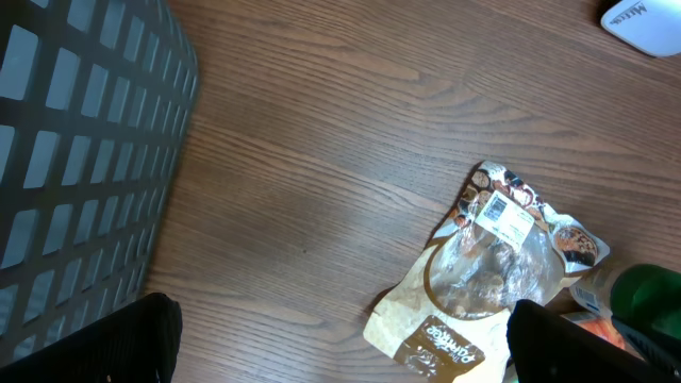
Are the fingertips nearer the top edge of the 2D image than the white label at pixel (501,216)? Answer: No.
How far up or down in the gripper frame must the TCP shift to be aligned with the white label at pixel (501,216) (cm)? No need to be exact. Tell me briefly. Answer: The gripper should go 10 centimetres down.
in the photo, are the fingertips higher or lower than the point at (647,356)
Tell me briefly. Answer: The fingertips are higher in the photo.
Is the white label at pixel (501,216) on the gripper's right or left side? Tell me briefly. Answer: My answer: right.
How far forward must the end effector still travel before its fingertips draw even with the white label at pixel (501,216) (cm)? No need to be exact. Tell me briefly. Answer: Approx. 23 centimetres.
